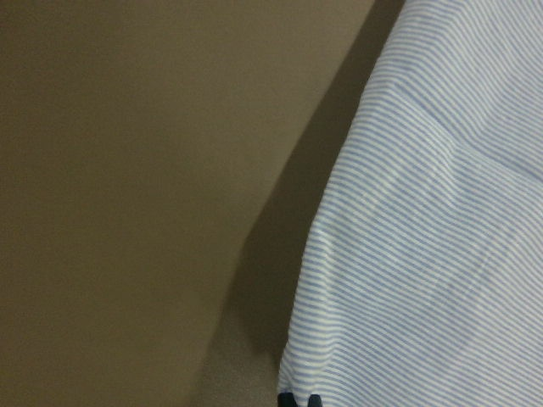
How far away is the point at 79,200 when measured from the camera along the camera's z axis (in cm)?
15.0

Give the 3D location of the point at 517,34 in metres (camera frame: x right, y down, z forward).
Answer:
(0.112, -0.079, 0.180)

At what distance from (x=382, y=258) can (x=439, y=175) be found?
1.70 inches

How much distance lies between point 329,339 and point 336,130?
89mm

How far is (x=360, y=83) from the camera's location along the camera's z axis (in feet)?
0.57

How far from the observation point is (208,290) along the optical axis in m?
0.16

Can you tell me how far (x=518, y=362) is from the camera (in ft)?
0.60

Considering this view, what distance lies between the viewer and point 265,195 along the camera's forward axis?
6.60 inches

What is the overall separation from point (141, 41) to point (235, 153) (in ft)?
0.18

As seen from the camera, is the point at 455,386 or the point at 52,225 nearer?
the point at 52,225

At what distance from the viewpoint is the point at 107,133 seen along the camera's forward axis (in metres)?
0.15

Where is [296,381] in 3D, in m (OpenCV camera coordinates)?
(0.009, 0.067, 0.151)

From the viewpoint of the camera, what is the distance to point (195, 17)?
157mm

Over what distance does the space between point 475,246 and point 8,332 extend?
0.19 meters

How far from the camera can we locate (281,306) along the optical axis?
0.564 ft

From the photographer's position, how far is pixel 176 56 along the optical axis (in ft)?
0.51

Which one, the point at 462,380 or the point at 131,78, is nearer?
the point at 131,78

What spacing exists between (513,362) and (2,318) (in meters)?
0.22

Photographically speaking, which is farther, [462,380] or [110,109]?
[462,380]

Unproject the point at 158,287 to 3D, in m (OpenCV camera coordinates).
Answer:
(-0.046, 0.033, 0.159)

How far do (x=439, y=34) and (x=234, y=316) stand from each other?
0.15 meters
